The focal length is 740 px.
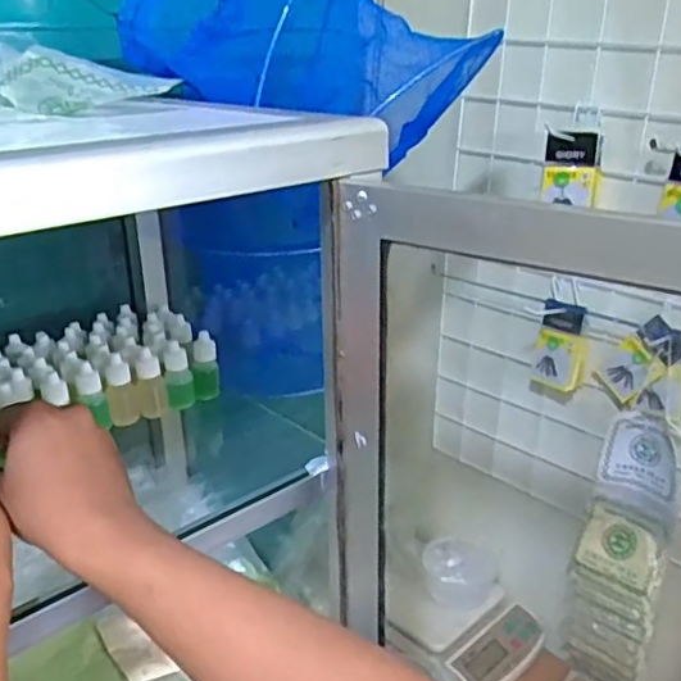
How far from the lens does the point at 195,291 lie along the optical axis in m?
0.690

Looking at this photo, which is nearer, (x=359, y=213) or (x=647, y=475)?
(x=359, y=213)

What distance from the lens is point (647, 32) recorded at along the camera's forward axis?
674 millimetres

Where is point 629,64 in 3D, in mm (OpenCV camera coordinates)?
(269, -257, 690)

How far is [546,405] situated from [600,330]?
12.7 centimetres

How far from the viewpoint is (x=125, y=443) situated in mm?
696

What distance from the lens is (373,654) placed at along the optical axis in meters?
0.349

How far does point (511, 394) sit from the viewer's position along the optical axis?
0.891 meters

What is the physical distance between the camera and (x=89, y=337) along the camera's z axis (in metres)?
0.602

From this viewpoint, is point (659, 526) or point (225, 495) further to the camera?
point (659, 526)

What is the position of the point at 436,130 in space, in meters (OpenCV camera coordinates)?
(0.112, -0.245, 0.860)

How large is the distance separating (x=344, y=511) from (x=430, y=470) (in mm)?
537

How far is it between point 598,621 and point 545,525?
0.121 m

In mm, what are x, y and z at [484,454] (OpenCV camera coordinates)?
(184, 146, 942)

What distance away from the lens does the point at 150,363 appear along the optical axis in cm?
57.2

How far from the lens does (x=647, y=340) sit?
739 millimetres

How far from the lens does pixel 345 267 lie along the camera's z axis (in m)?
0.431

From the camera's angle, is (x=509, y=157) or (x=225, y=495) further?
(x=509, y=157)

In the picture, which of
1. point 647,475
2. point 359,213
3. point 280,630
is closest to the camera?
point 280,630

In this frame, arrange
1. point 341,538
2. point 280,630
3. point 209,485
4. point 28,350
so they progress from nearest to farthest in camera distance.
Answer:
point 280,630
point 341,538
point 28,350
point 209,485

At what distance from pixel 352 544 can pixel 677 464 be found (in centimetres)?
43.2

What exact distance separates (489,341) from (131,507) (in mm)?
568

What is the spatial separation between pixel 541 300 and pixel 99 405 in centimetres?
48.9
